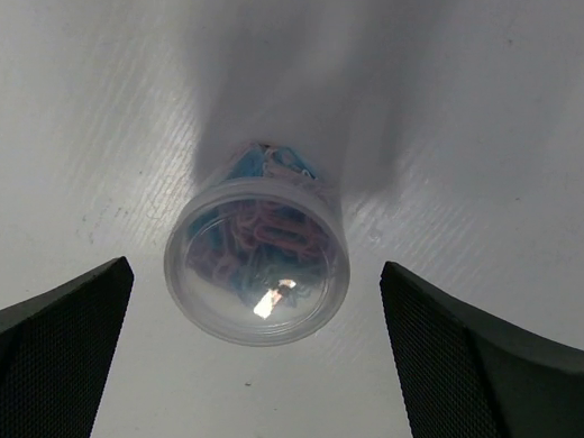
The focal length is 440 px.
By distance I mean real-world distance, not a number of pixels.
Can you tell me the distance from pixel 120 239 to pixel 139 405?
0.108 meters

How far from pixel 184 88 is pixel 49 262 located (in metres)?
0.110

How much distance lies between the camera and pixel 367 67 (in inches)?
6.26

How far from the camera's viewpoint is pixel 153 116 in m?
0.170

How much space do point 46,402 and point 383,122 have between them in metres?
0.139

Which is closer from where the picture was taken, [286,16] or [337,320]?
[286,16]

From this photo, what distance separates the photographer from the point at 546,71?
157 millimetres

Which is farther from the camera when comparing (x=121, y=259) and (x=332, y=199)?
(x=332, y=199)

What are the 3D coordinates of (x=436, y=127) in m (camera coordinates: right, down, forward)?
(0.054, -0.035, 0.167)

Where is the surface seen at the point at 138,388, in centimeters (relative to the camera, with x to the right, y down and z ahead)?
(-8.4, 9.3, 23.8)

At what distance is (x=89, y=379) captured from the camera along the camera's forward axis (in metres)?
0.115

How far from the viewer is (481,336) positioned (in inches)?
3.38

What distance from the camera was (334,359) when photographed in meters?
0.221

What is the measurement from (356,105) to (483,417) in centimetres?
11.6

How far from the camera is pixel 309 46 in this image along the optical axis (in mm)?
156

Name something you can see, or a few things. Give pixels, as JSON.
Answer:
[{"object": "small round clear tub", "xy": [256, 268]}]

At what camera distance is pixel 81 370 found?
0.363 ft

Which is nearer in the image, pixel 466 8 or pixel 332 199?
pixel 466 8
